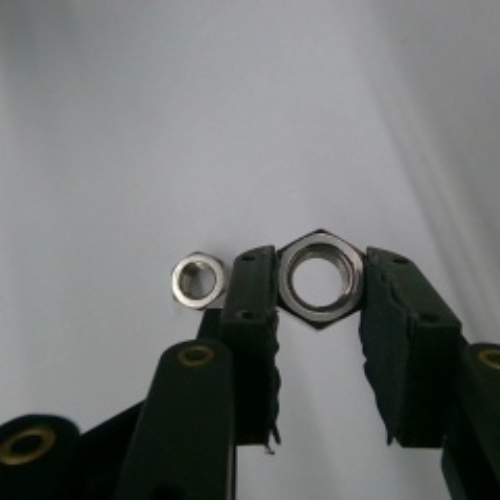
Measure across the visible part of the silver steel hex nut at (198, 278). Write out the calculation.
Actual span ≈ 2.1 cm
Endpoints: (198, 253), (198, 307)
Span in pixels = 307 - 253 = 54 px
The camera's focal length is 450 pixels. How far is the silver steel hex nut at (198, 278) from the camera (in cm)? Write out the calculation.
Distance = focal length × actual span / span in pixels = 450 × 2.1 / 54 = 17.5 cm
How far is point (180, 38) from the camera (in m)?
0.22
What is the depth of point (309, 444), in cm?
16.3
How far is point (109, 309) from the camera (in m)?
0.19
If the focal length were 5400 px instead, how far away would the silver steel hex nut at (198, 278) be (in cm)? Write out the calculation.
Distance = focal length × actual span / span in pixels = 5400 × 2.1 / 54 = 210.0 cm
